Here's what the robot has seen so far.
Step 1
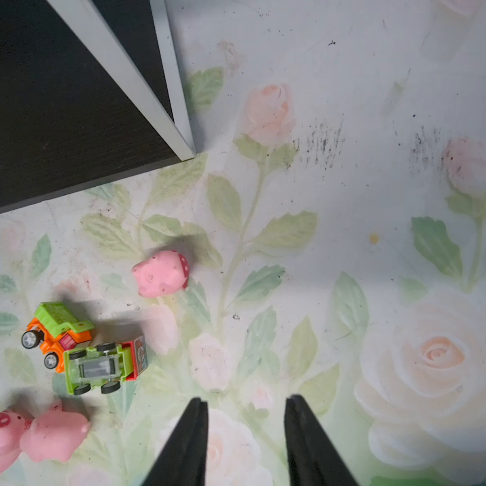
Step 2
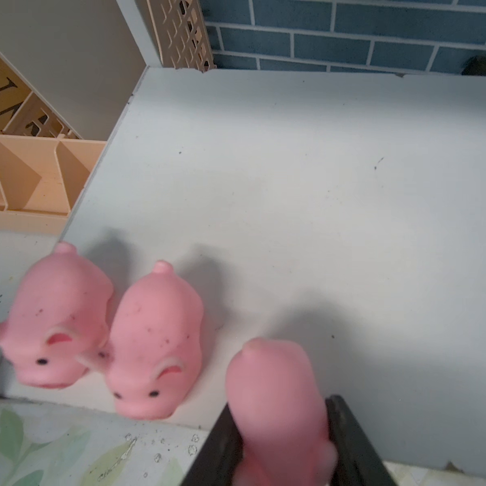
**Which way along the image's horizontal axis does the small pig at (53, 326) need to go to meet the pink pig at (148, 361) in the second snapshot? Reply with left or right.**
Right

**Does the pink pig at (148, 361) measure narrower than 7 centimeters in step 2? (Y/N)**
Y

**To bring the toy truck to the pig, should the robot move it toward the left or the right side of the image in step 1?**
Right

